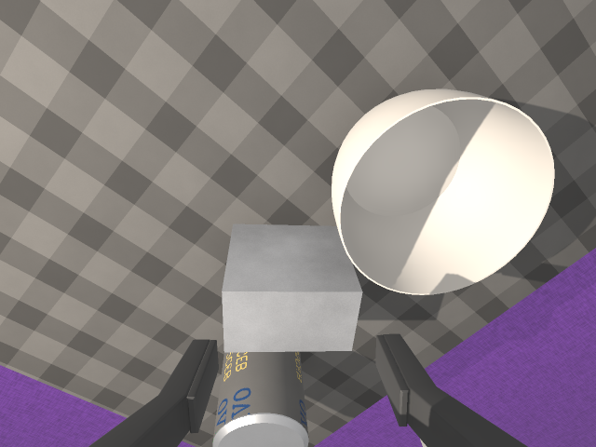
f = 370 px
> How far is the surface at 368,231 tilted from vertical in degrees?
19
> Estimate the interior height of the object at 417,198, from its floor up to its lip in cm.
8.3
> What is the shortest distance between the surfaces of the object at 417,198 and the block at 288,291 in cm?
0.8
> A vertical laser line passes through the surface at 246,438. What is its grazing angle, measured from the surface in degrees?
90
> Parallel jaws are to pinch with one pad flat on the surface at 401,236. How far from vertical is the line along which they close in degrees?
70
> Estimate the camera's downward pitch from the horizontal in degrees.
61
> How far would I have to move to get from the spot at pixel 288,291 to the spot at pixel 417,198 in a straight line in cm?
14.5
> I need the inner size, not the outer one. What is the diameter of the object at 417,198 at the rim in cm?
12.8
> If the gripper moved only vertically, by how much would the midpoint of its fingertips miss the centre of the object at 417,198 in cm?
9.7
